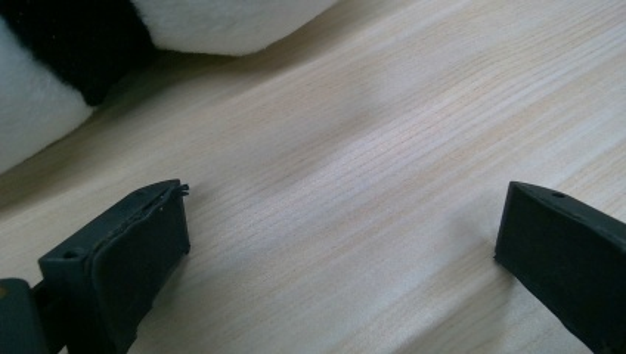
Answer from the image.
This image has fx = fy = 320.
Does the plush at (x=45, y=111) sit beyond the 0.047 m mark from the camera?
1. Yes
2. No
1.
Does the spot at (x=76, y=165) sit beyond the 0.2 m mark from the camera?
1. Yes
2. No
2.
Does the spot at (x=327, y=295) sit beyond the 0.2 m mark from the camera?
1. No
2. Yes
1.
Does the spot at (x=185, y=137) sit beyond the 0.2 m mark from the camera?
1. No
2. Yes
1.
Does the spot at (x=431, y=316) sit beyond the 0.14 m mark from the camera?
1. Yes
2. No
2.
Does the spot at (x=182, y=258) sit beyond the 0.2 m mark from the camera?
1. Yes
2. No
2.
